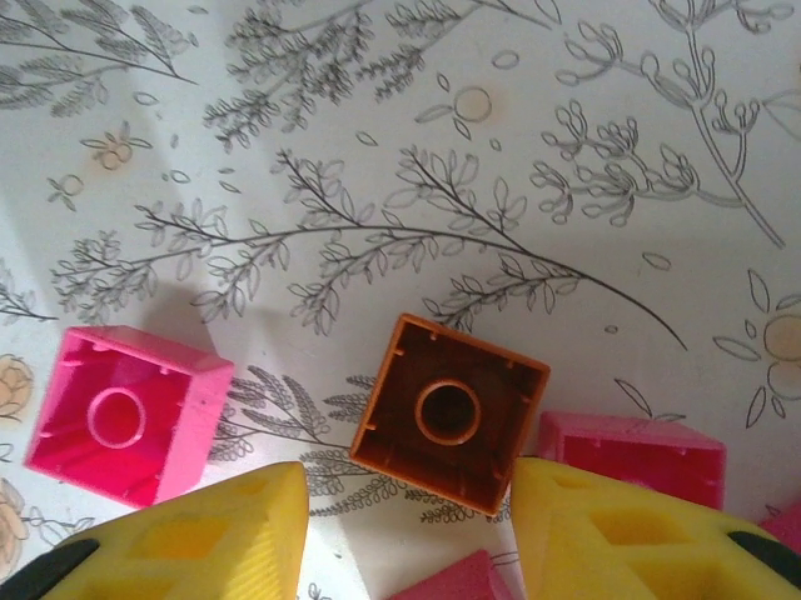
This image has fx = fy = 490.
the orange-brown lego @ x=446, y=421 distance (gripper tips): 1 inch
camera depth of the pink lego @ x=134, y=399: 4 inches
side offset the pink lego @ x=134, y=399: left 2 inches
